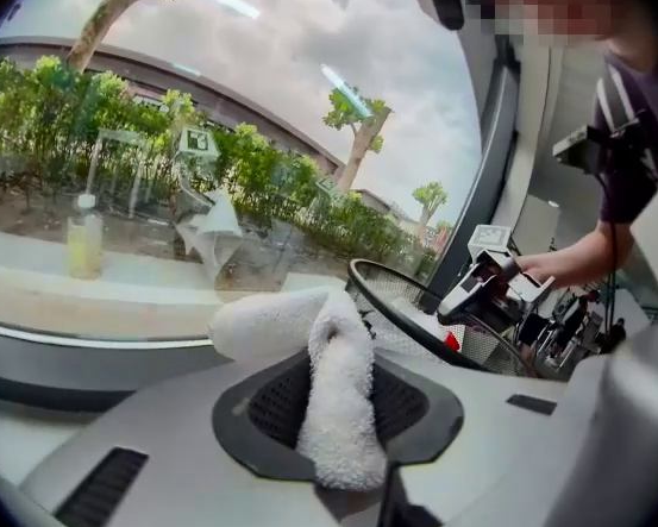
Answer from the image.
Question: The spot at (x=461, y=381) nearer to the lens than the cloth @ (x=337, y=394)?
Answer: Yes

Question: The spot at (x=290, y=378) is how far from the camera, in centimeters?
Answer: 8.4 cm

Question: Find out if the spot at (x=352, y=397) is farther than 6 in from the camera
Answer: No

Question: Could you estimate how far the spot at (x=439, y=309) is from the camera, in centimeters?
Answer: 25.0 cm

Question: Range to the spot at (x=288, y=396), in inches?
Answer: 3.3 in

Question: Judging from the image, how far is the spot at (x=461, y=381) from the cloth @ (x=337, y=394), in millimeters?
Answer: 61 mm

